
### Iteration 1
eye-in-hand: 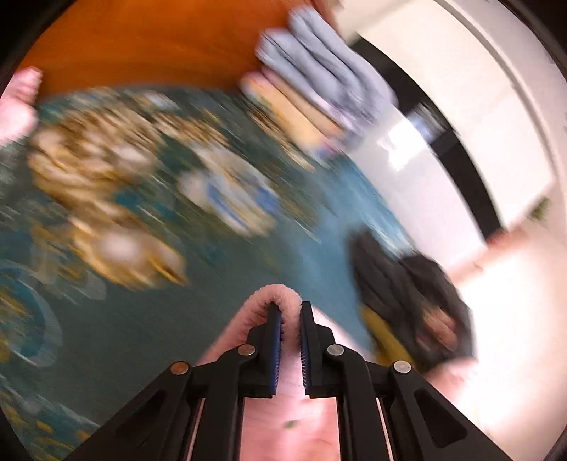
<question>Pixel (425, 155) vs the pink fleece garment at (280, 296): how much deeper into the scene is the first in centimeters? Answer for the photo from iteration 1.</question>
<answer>94.1 cm</answer>
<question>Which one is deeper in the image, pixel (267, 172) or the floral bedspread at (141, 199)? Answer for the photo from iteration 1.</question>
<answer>pixel (267, 172)</answer>

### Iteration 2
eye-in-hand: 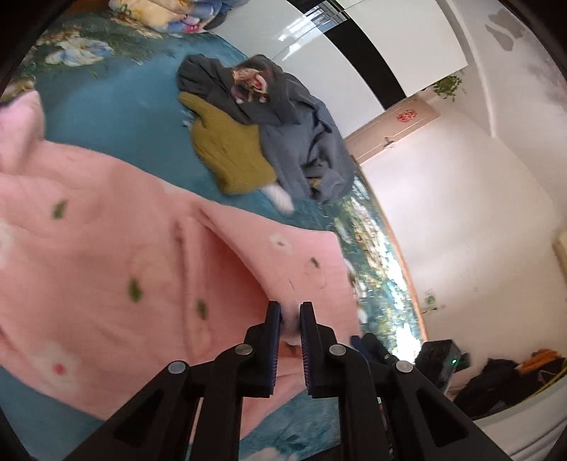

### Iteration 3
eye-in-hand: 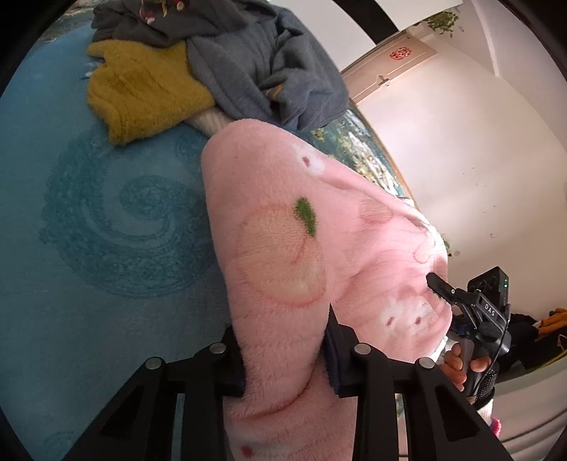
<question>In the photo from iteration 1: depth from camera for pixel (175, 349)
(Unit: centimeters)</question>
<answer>13.7 cm</answer>
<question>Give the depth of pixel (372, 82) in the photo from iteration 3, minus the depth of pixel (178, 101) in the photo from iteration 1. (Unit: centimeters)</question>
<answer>193.0 cm</answer>
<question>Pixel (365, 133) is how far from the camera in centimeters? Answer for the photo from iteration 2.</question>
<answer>304.1 cm</answer>
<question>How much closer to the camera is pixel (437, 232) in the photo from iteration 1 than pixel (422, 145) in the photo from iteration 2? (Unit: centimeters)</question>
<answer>123.5 cm</answer>
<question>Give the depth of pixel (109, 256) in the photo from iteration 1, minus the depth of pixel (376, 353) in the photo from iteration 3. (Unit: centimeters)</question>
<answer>6.3 cm</answer>
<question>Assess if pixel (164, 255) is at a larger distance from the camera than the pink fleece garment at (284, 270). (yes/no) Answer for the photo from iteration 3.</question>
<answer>yes</answer>
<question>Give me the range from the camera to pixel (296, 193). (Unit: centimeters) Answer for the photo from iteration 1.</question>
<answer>34.6 cm</answer>
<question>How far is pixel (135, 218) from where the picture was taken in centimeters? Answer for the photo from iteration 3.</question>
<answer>12.7 cm</answer>
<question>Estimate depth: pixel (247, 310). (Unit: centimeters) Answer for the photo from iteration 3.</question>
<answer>8.4 cm</answer>
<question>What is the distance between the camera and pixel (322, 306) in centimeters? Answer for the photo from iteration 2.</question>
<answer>26.8 cm</answer>
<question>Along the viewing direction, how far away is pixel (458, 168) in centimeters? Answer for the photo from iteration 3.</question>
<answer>160.5 cm</answer>
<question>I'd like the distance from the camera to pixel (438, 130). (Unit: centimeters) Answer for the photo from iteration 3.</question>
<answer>170.0 cm</answer>
